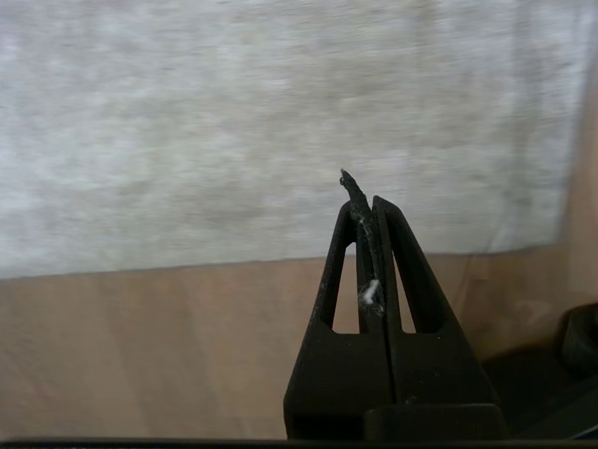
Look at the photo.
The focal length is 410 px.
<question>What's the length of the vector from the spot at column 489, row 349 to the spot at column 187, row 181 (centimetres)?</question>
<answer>46.0 centimetres.</answer>
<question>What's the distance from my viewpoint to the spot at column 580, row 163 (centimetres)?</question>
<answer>43.7 centimetres.</answer>
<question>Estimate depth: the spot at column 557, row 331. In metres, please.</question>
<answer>0.523 metres.</answer>
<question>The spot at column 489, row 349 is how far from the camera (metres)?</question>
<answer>0.543 metres.</answer>
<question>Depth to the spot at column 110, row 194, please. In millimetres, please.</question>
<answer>511 millimetres.</answer>
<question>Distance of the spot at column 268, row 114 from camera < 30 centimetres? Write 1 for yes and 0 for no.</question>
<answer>0</answer>
